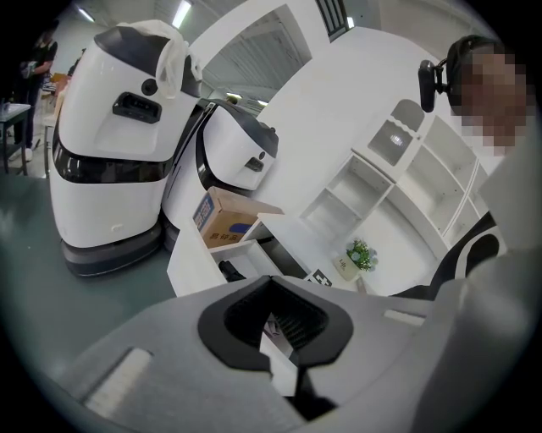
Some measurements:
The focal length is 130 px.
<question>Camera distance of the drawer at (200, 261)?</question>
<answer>~7.9 in.</answer>
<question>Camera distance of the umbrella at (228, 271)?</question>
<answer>~14.5 in.</answer>
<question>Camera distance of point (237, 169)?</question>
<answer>~27.9 in.</answer>
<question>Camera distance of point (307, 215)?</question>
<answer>~35.5 in.</answer>
